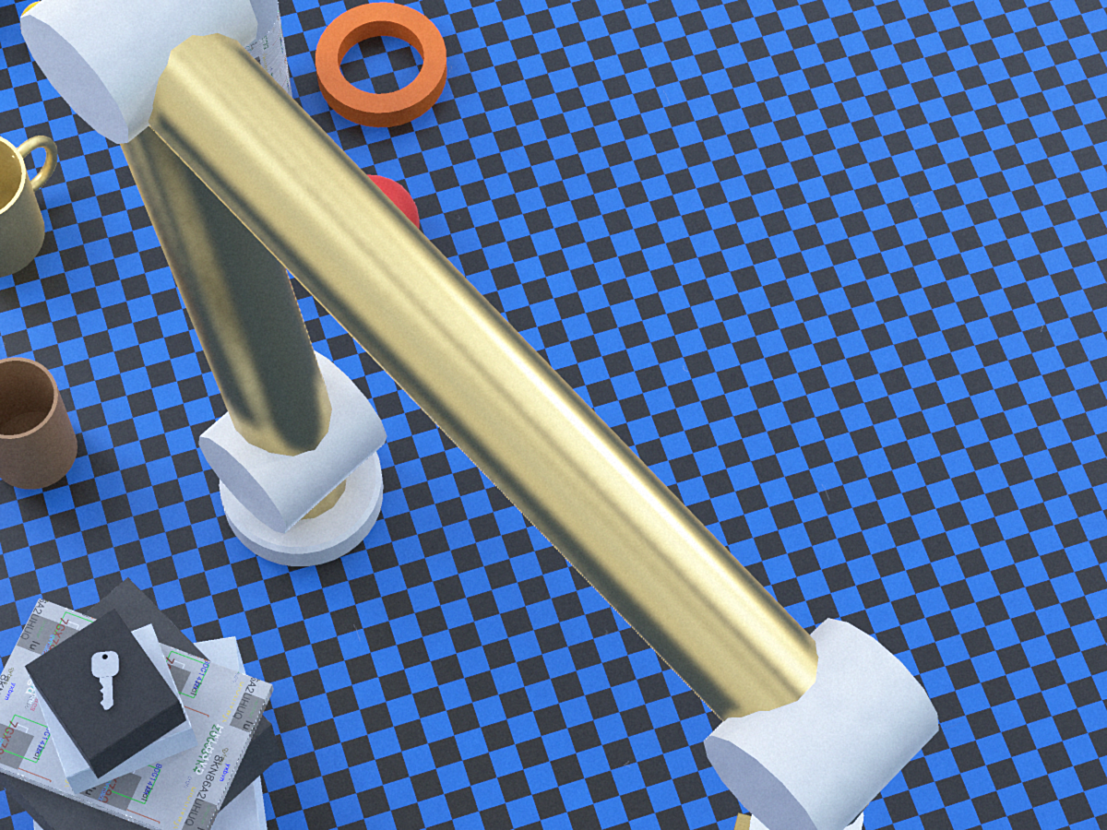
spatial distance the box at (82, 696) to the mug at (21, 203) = 2 feet
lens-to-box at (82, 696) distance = 6 feet
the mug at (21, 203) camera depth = 7 feet
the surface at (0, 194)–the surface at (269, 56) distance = 1 foot
